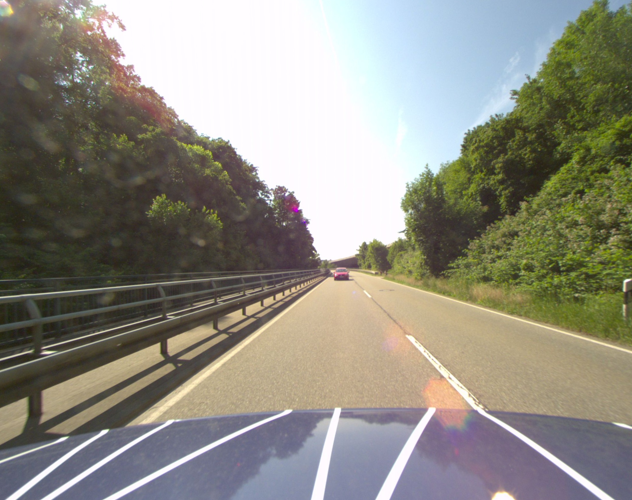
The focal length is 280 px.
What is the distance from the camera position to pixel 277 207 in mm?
58166

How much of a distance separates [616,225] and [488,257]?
5.67 meters

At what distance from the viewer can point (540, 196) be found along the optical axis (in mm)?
13429

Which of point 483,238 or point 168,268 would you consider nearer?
point 483,238

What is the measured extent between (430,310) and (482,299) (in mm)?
2415

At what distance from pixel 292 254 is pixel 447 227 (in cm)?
3909

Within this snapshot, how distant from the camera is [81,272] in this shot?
52.7 feet

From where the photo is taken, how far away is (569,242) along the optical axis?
31.4 feet

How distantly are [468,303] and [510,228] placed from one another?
5426mm

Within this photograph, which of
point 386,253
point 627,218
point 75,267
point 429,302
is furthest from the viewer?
point 386,253

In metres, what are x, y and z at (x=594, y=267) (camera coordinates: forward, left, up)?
(7.54, -8.26, -0.51)

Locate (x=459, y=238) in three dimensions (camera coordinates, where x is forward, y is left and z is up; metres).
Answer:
(18.46, -9.96, 0.79)

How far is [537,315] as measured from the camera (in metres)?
7.04

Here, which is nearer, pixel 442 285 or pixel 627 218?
pixel 627 218

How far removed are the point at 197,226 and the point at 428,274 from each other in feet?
59.7

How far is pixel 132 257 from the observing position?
82.7 ft

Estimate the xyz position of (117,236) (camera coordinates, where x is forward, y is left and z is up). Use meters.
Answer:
(22.85, 15.00, 0.93)

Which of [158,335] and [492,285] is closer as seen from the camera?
[158,335]

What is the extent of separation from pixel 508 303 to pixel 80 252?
925 inches

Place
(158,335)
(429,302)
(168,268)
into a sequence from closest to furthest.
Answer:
(158,335), (429,302), (168,268)

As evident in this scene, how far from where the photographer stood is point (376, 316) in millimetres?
9094

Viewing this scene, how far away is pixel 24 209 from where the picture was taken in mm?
19410

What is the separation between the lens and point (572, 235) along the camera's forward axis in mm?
9530
